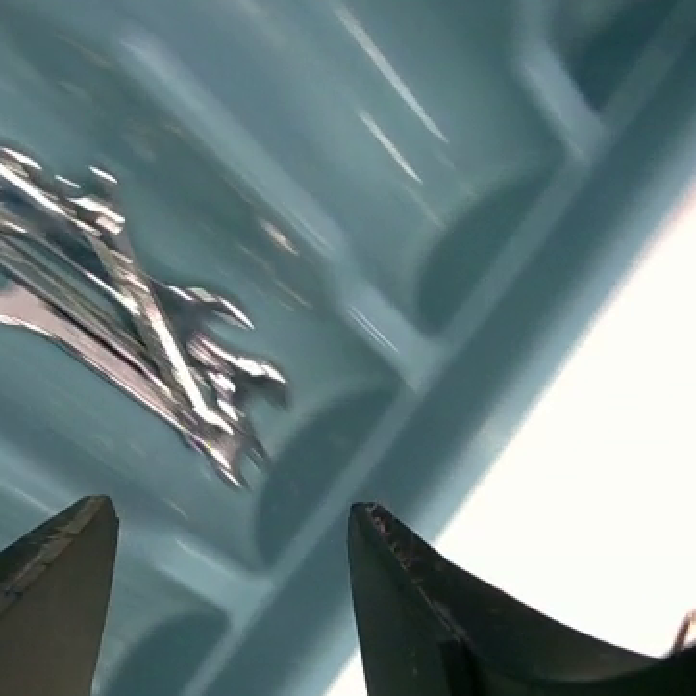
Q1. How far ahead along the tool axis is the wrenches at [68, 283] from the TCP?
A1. Estimated 14.2 centimetres.

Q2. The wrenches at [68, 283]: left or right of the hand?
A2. I'd say left.

